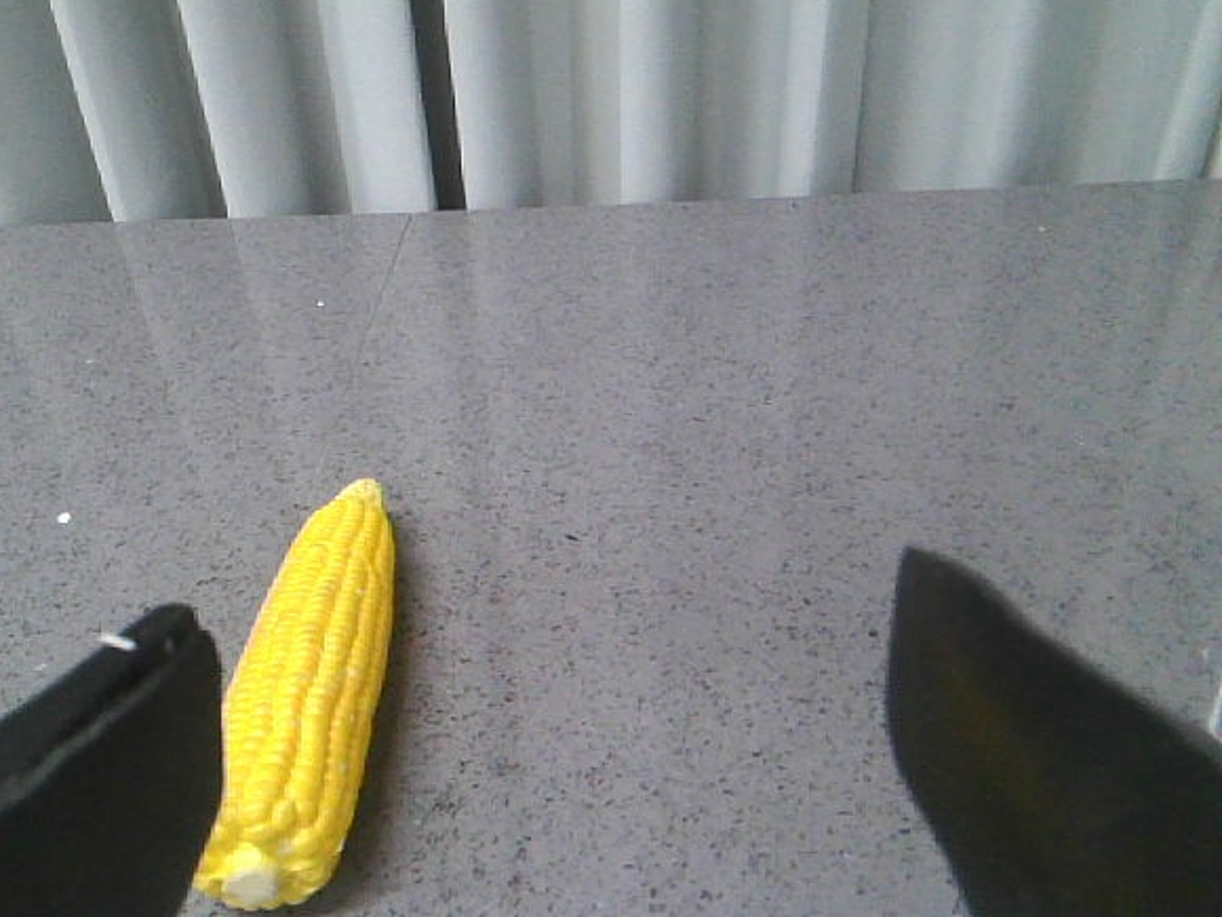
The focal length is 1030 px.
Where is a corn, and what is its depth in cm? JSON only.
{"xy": [302, 696], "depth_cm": 31.6}
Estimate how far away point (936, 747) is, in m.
0.107
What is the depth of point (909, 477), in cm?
46.3
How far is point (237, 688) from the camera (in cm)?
32.4
